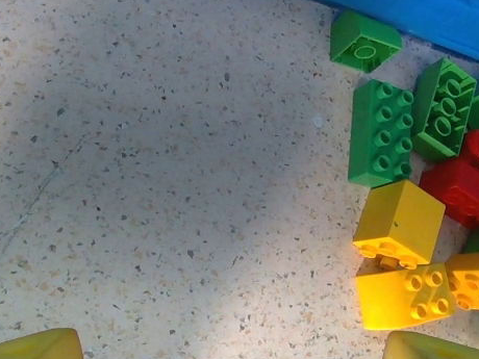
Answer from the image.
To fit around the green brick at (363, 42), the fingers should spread 4 centimetres.
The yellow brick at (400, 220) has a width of 4 centimetres.
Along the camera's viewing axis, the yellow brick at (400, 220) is 22 centimetres out.
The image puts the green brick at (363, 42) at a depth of 25 centimetres.
